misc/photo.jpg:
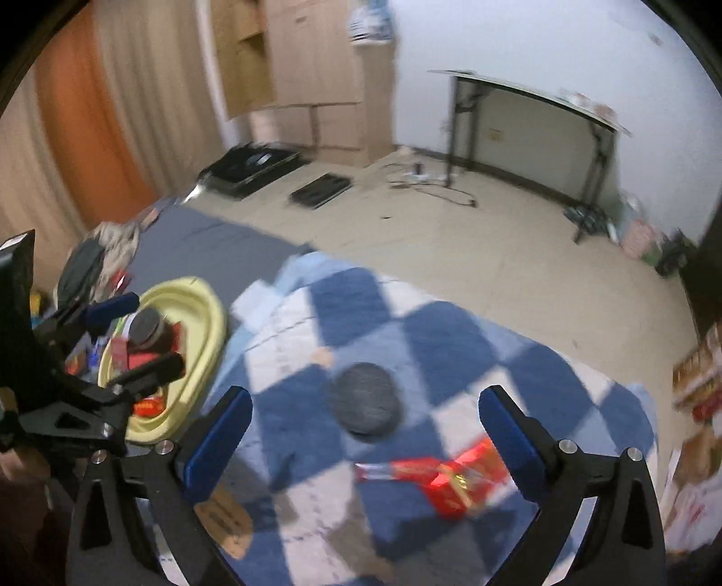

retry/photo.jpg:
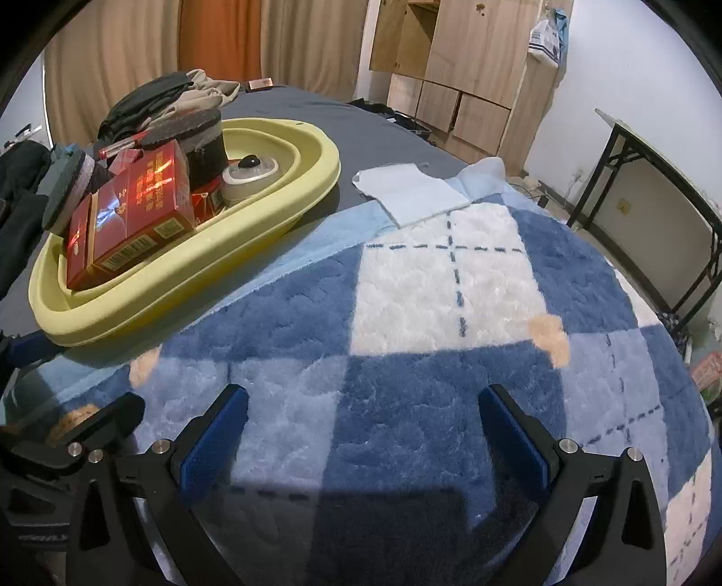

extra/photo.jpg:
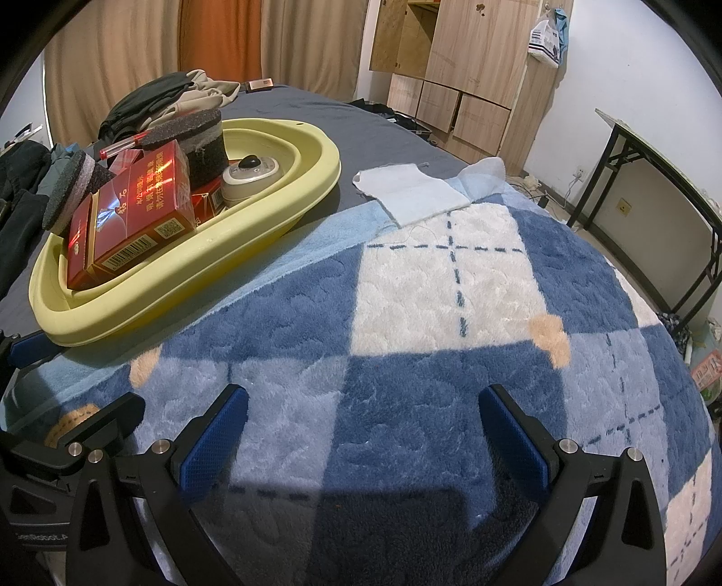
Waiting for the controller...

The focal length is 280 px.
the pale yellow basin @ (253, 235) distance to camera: 5.7 in
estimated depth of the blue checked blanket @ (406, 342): 4.8 in
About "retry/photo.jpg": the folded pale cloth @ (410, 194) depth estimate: 7.6 in
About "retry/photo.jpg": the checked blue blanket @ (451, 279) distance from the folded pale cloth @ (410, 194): 3.4 in
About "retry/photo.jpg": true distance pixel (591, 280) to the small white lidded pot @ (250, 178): 10.0 in
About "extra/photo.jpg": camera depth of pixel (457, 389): 4.2 in
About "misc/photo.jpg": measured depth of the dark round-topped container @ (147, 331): 11.4 in
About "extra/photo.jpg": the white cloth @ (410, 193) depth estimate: 7.6 in
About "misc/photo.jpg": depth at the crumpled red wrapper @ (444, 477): 8.7 in
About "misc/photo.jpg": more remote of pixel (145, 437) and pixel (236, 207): pixel (236, 207)
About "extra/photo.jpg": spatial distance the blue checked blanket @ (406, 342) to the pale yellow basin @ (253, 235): 4.0 in
